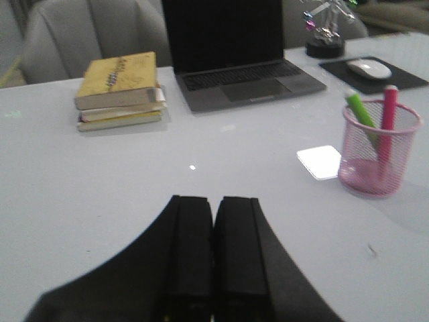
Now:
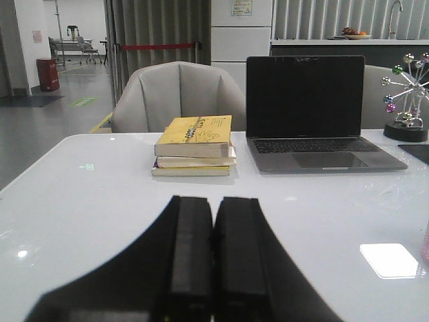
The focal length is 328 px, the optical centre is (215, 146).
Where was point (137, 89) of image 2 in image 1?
[43, 28]
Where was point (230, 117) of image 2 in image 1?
[153, 53]
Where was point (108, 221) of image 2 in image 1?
[40, 191]
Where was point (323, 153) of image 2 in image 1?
[251, 82]
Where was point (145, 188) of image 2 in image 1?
[73, 148]
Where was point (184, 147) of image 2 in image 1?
[108, 97]
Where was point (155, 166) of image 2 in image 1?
[80, 120]
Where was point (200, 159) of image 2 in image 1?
[127, 107]
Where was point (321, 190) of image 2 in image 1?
[250, 123]
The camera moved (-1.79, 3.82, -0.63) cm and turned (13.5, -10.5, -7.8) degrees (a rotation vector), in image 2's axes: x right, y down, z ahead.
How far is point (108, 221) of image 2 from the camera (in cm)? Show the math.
In image 1: (40, 191)
Lens distortion: small
With the camera's turn undone = (40, 191) rotated by (-13.5, 10.5, 7.8) degrees = (95, 247)
Disparity in y = 247 − 221 = 26 px
Pixels from centre = 247 − 146 = 101 px
Depth = (focal length × move down − pixels from centre × move ahead) / disparity = (328 × 3.82 − 101 × (-0.63)) / 26 = (1252.96 − (-63.63)) / 26 = 1316.59 / 26 = 50.6 cm
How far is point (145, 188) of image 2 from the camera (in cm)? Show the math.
In image 1: (73, 148)
Lens distortion: small
With the camera's turn undone = (73, 148) rotated by (-13.5, 10.5, 7.8) degrees = (133, 209)
Disparity in y = 209 − 188 = 21 px
Pixels from centre = 209 − 146 = 63 px
Depth = (focal length × move down − pixels from centre × move ahead) / disparity = (328 × 3.82 − 63 × (-0.63)) / 21 = (1252.96 − (-39.69)) / 21 = 1292.65 / 21 = 61.6 cm
